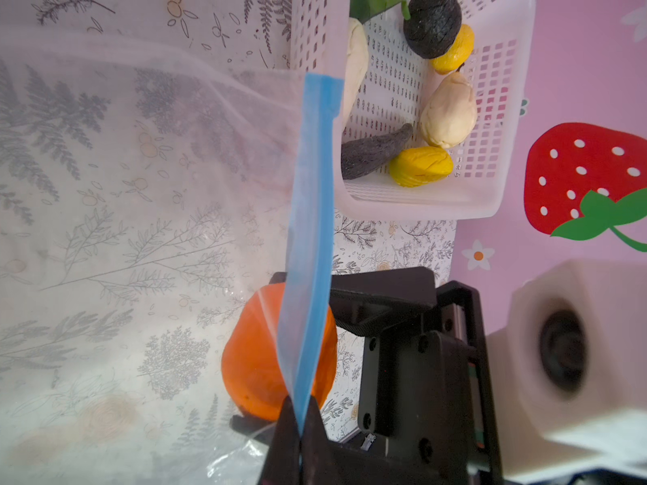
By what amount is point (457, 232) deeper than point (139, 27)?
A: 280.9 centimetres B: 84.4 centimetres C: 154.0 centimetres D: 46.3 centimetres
D
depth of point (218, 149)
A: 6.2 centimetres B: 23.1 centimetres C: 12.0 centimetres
B
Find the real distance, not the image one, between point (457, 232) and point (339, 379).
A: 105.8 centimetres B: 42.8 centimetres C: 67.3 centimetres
B
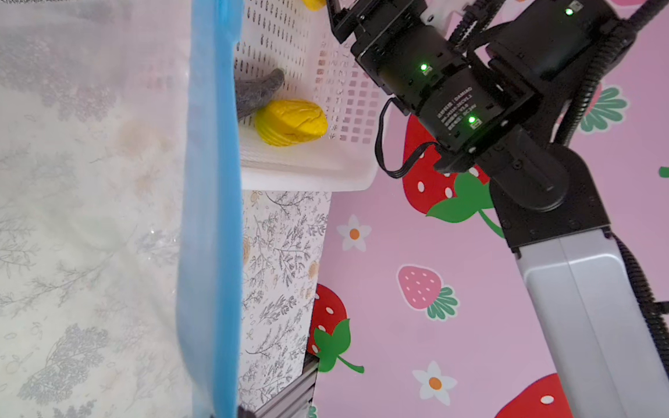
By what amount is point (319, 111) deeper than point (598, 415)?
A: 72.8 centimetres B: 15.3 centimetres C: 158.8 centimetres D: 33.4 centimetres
B
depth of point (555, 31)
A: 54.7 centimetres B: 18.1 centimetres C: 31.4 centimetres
C
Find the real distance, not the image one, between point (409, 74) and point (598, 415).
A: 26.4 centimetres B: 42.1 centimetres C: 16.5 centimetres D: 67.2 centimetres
A
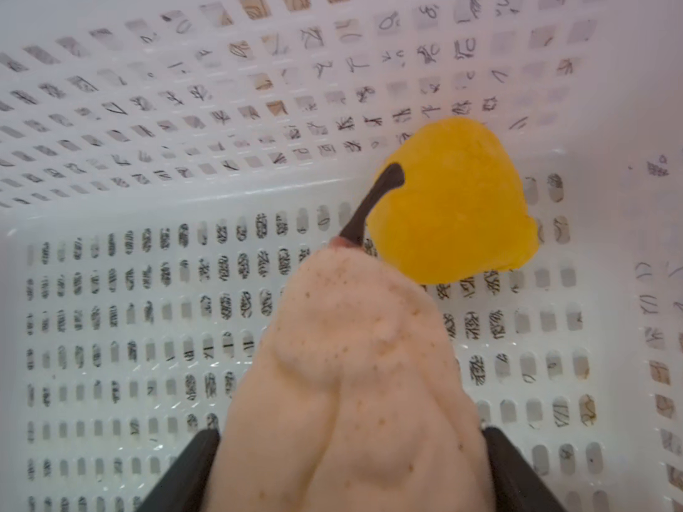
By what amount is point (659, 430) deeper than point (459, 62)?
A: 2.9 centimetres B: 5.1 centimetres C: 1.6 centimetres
A
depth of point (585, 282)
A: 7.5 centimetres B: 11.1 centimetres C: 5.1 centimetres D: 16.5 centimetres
D
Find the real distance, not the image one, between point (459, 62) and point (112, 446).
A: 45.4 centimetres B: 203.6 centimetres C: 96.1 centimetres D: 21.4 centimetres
D
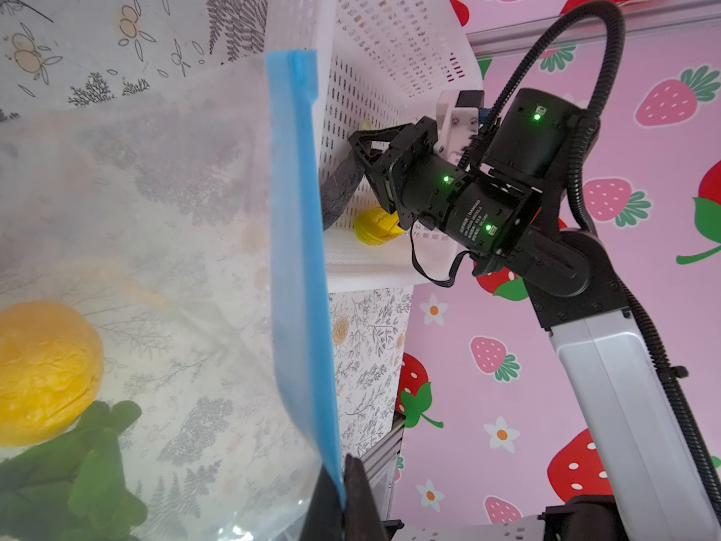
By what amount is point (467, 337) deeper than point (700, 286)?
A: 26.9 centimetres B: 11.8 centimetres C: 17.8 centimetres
C
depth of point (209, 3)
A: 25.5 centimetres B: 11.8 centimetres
A
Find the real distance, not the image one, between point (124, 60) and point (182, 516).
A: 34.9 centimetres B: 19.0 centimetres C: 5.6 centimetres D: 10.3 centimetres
A
